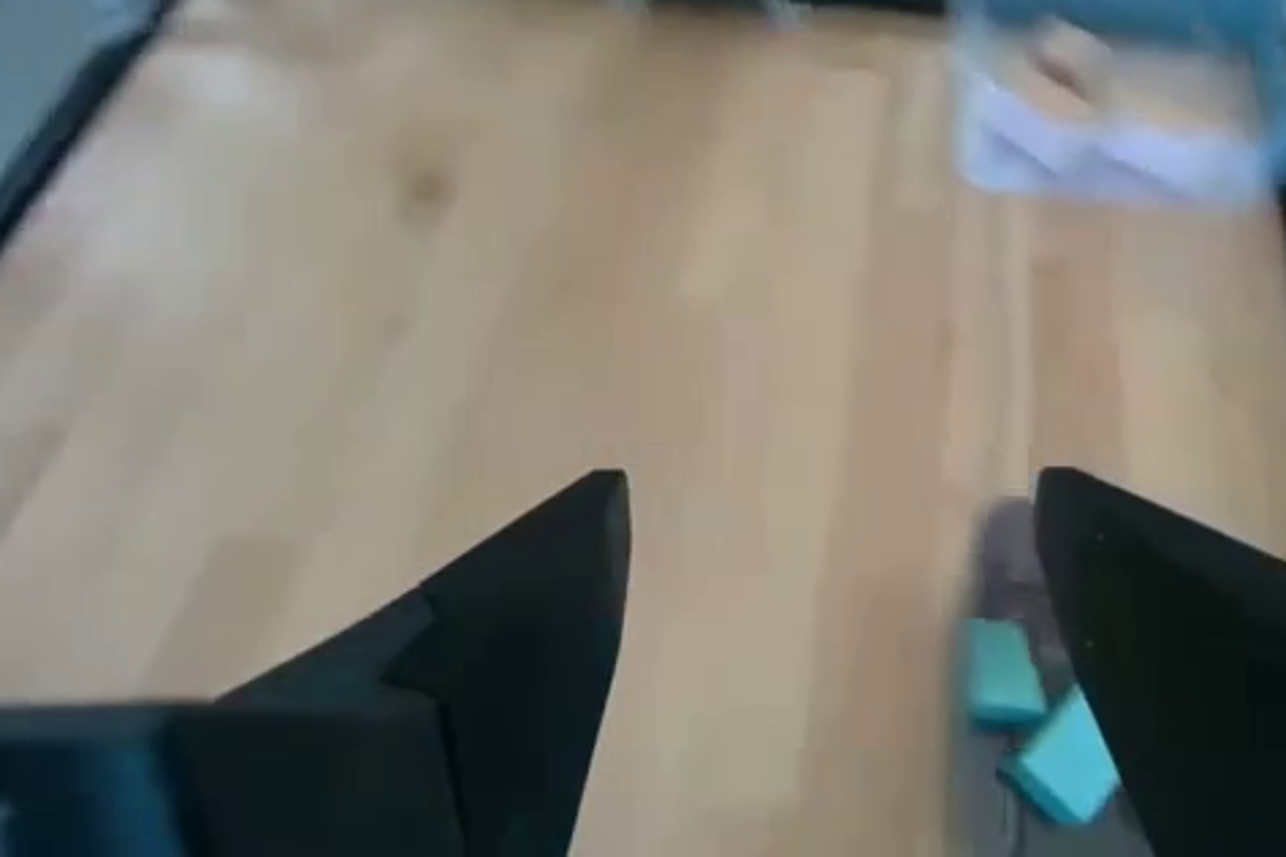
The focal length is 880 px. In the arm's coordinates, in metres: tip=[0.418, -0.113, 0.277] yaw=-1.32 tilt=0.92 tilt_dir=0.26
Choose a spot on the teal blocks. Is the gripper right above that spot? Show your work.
Teal blocks: pixel (1035, 709)
Where the gripper would land: (793, 791)
Offset right in the image ≈ 0.091 m
Offset up in the image ≈ 0.024 m
Image right, in the arm's axes = (cos(yaw), sin(yaw)) = (cos(-1.32), sin(-1.32)) = (0.248, -0.969)
Image up, in the arm's axes = (-sin(yaw), cos(yaw)) = (0.969, 0.248)
Move = offset right × image right + offset up × image up = 0.091 × (0.248, -0.969) + 0.024 × (0.969, 0.248) = (0.046, -0.082) m
New position = tip + move = (0.418, -0.113) + (0.046, -0.082) = (0.464, -0.195) m
Distance to move = √(0.046² + (-0.082)²) = 0.094 m
Lined up (within 0.02 m)? 0.094 ≥ 0.02, so no
